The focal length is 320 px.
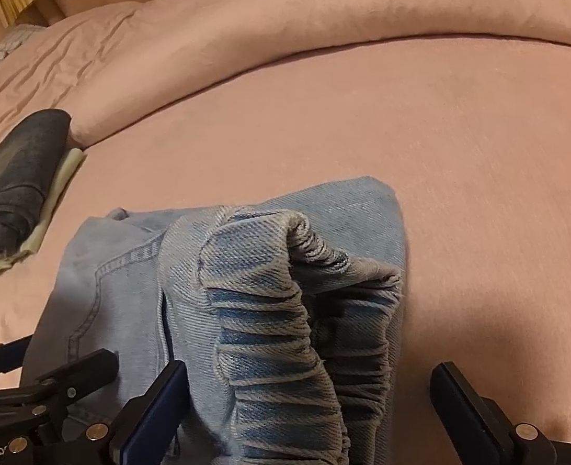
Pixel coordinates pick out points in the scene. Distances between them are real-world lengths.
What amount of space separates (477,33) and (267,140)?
23.9 cm

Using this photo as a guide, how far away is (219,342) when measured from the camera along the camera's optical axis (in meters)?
0.089

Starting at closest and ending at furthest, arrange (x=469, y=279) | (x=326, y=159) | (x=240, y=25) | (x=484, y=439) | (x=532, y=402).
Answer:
(x=484, y=439), (x=532, y=402), (x=469, y=279), (x=326, y=159), (x=240, y=25)

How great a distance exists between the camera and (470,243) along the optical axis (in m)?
0.136

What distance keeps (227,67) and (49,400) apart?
36.8cm

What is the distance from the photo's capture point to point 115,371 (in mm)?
150

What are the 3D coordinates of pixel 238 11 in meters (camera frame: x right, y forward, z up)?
(-0.060, 0.314, 0.258)

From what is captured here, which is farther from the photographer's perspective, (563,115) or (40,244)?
(40,244)

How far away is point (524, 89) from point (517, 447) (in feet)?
0.814

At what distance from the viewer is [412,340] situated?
0.398 feet

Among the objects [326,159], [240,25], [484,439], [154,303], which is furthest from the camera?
[240,25]

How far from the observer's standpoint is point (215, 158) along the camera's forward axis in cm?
27.5

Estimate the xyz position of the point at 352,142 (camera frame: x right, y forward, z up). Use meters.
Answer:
(0.045, 0.216, 0.063)

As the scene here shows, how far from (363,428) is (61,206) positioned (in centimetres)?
45.6

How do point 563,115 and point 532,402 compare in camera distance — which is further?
point 563,115

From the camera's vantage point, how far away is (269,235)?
0.084m

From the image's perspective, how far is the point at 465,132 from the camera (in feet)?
0.594

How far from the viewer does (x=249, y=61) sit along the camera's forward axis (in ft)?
1.128

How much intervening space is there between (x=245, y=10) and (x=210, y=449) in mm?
394

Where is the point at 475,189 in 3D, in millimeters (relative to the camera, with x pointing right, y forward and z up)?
(101, 154, 26)

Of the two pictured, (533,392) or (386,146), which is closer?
(533,392)

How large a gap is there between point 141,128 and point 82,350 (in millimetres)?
312

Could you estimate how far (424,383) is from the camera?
110 mm
